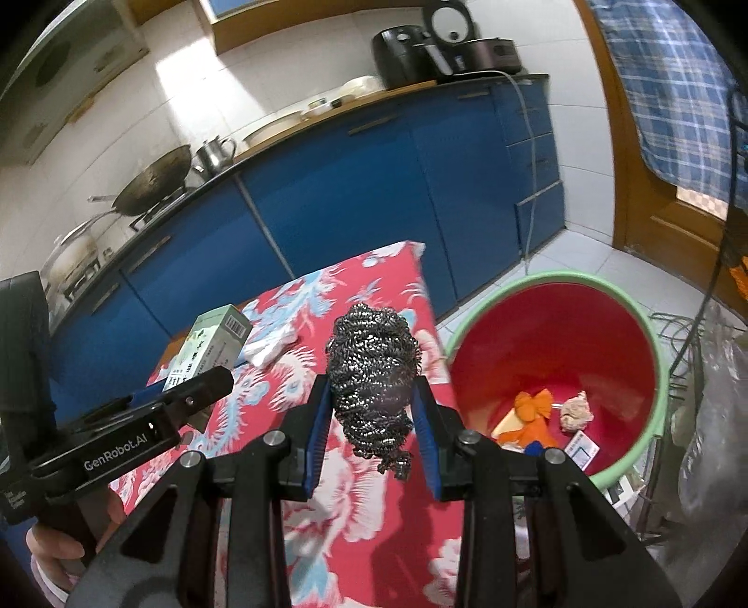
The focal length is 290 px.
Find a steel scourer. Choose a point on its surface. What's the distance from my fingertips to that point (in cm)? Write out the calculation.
Where the fingertips would meet: at (374, 389), depth: about 12.9 cm
Steel scourer: at (372, 370), depth: about 11.2 cm
Ahead = object depth - fingertip depth = 11.2 - 12.9 = -1.7 cm
Right of the fingertips: about -0.1 cm
Down from the fingertips: about -1.3 cm
Distance = sqrt(ahead^2 + right^2 + down^2) = sqrt((-1.7)^2 + (-0.1)^2 + (-1.3)^2) = 2.1 cm
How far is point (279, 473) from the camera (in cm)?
6.6
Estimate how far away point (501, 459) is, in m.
0.064
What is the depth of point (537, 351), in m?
0.362
